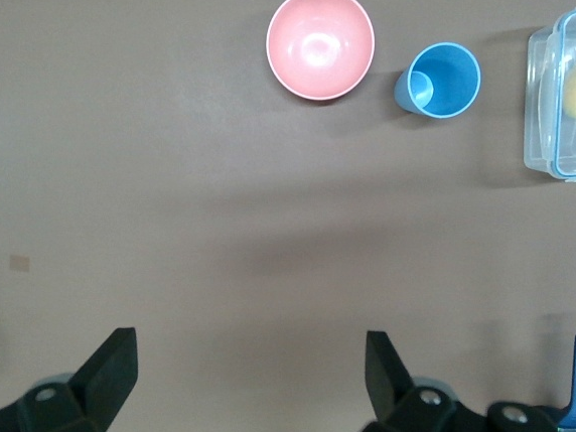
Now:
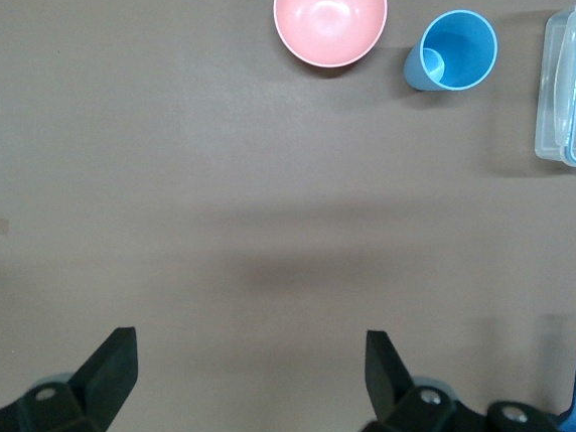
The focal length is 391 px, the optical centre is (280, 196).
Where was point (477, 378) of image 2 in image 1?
[481, 379]
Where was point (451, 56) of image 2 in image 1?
[439, 82]
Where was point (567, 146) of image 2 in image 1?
[553, 161]
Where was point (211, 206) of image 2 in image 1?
[219, 233]
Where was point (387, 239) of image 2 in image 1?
[387, 254]
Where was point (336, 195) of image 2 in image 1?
[337, 216]
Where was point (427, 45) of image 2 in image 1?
[415, 70]
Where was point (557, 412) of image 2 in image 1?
[558, 408]
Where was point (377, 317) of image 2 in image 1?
[382, 328]
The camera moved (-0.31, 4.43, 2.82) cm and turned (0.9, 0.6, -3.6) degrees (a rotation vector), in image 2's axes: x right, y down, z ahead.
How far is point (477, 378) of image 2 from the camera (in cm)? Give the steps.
In image 1: (481, 379)
Lens distortion: small
With the camera's turn undone = (481, 379) rotated by (-0.9, -0.6, 3.6) degrees = (465, 398)
Shift in y = 398 - 378 = 20 px
Pixels from centre = 398 - 196 = 202 px
Depth = (focal length * move down - pixels from centre * move ahead) / shift = (391 * 4.43 - 202 * 2.82) / 20 = (1732.13 - 569.64) / 20 = 1162.49 / 20 = 58.1 cm
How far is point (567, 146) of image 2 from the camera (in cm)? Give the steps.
In image 1: (553, 161)
Lens distortion: small
With the camera's turn undone = (553, 161) rotated by (-0.9, -0.6, 3.6) degrees = (548, 184)
Shift in y = 184 - 146 = 38 px
Pixels from centre = 184 - 196 = -12 px
Depth = (focal length * move down - pixels from centre * move ahead) / shift = (391 * 4.43 - (-12) * 2.82) / 38 = (1732.13 - (-33.84)) / 38 = 1765.97 / 38 = 46.5 cm
